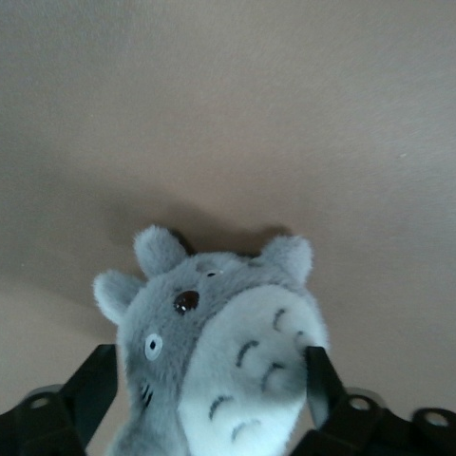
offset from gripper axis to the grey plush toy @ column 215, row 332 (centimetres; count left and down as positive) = [-0.3, -2.7]
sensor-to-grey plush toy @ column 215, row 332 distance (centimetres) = 13.7
